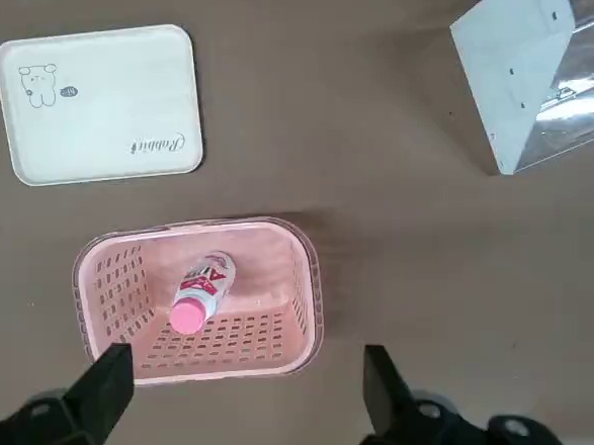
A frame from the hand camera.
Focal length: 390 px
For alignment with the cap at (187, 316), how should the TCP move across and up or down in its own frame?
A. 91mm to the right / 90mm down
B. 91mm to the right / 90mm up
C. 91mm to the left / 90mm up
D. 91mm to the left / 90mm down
D.

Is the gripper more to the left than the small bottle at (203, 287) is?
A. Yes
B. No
B.

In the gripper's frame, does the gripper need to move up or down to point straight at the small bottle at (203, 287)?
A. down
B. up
A.

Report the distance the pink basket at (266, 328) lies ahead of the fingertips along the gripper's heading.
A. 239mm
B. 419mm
B.

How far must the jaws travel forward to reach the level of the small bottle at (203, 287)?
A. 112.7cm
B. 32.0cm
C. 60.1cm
B.

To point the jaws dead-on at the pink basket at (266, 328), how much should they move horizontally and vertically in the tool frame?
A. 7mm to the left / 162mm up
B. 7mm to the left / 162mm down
B.

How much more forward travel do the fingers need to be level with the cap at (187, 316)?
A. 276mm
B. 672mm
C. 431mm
A.

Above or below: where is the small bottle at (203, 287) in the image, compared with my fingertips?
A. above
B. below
A.

